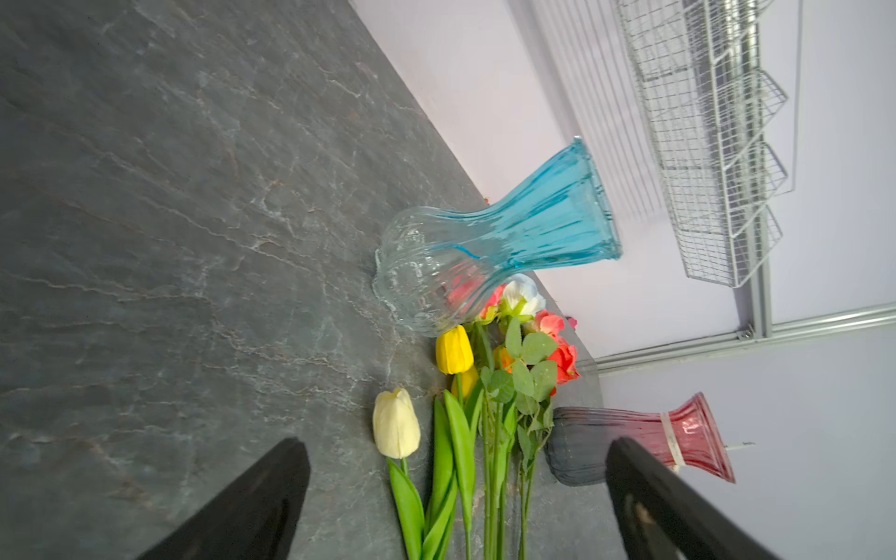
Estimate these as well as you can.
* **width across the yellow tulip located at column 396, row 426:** 3.2 cm
